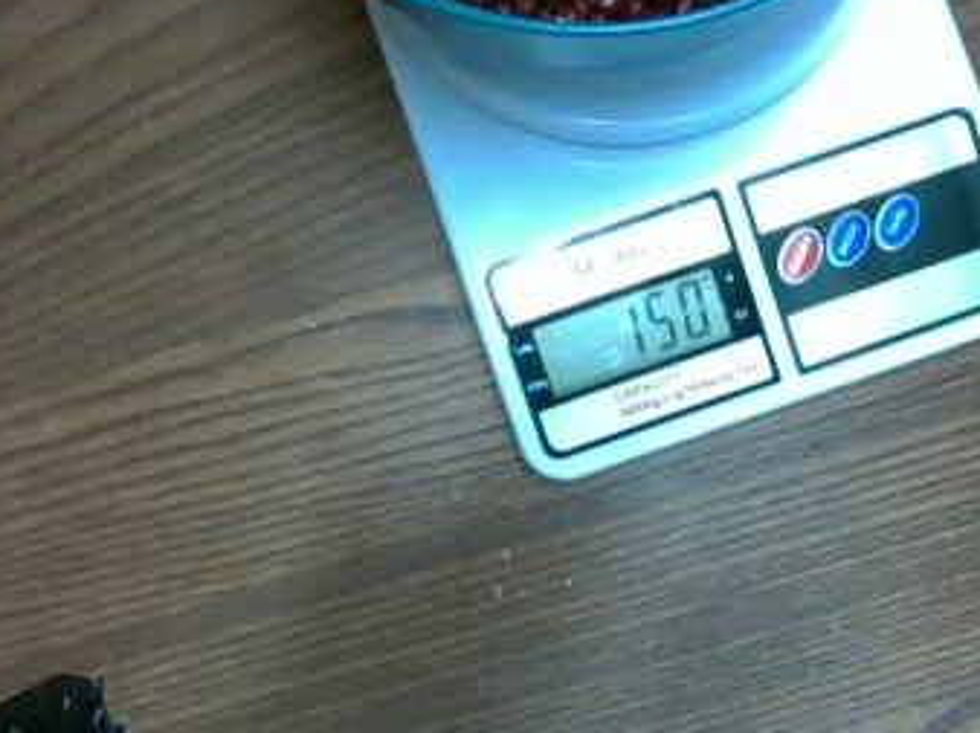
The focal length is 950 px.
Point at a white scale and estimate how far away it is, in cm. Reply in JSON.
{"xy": [729, 267], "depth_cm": 25.9}
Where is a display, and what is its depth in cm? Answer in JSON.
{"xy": [659, 323], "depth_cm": 25.9}
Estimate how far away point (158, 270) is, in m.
0.278
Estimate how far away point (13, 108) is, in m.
0.280
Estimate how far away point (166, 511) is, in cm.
27.4
